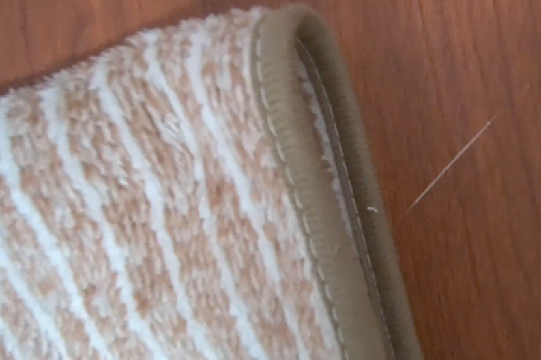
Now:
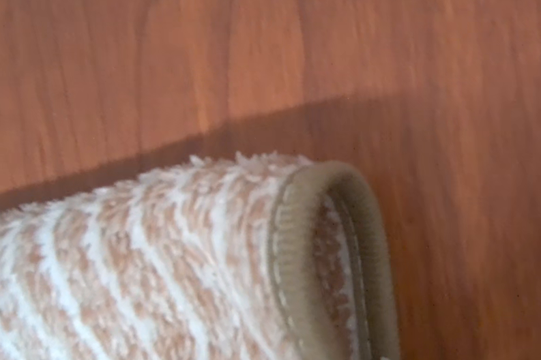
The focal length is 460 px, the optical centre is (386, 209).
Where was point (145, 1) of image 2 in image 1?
out of view
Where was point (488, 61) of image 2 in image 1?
out of view
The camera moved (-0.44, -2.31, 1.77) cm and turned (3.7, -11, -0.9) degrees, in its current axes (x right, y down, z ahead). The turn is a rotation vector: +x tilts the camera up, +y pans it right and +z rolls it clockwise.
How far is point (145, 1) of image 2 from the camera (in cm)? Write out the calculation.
Match in image 1: out of view, so can't triangulate
Estimated depth ≈ 11.6 cm
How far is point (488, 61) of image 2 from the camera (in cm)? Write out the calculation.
Match in image 1: out of view, so can't triangulate
Estimated depth ≈ 9.1 cm
